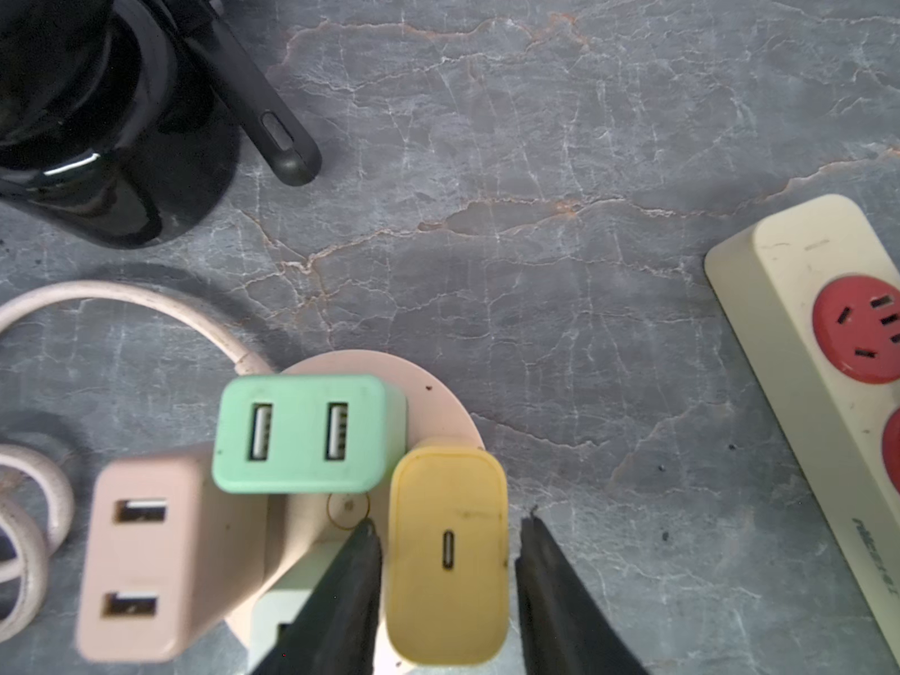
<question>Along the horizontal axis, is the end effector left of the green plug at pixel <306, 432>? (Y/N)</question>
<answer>N</answer>
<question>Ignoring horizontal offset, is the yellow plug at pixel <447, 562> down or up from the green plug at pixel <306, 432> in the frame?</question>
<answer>down</answer>
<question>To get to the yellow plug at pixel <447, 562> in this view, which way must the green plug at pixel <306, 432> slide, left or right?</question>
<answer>right</answer>
